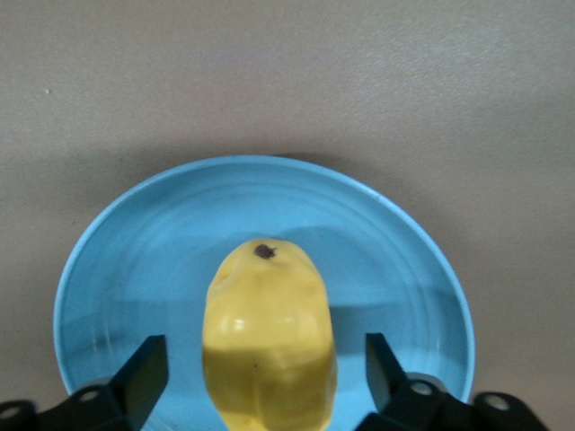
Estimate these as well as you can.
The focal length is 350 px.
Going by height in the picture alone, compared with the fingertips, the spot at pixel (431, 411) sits lower.
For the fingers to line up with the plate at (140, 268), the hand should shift 2.5 in to the left.
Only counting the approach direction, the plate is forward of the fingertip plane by 0.5 in.
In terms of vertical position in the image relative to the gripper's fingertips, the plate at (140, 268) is further up.
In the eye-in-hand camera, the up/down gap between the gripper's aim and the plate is 1.3 in up.
